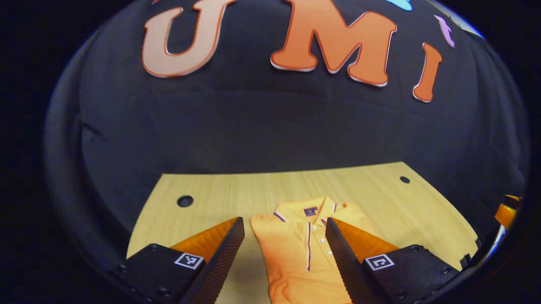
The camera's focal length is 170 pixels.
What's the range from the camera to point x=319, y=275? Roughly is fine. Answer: 0.24 meters
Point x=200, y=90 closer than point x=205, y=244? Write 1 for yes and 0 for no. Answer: 0
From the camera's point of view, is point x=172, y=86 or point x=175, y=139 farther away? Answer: point x=175, y=139
